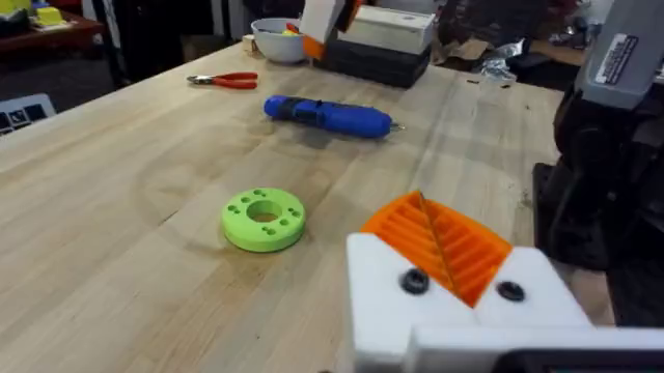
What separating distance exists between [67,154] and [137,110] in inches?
5.73

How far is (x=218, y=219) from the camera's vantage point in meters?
0.415

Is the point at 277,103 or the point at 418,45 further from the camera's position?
the point at 418,45

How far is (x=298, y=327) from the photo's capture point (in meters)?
0.314

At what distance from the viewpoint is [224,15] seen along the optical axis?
232.0 cm

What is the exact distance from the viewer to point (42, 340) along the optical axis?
0.949 ft

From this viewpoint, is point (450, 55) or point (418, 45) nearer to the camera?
point (418, 45)

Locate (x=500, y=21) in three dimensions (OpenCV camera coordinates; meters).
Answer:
(0.642, -0.633, 1.413)

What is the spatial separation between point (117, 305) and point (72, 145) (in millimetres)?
301

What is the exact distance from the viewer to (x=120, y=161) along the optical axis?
49.1cm

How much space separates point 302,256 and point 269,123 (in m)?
0.294

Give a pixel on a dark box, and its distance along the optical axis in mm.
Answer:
(376, 64), 770 mm

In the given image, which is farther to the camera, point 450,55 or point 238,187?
point 450,55

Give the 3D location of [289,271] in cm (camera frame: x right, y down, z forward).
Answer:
(-3.7, 7.8, 36.2)

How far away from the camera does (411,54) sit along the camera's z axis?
767 millimetres

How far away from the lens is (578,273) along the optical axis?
0.392m

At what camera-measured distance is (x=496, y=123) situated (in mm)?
673

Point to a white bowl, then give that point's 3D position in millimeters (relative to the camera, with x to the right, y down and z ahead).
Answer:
(275,36), at (-110, -316, 776)

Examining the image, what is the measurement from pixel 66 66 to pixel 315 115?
10.744 ft
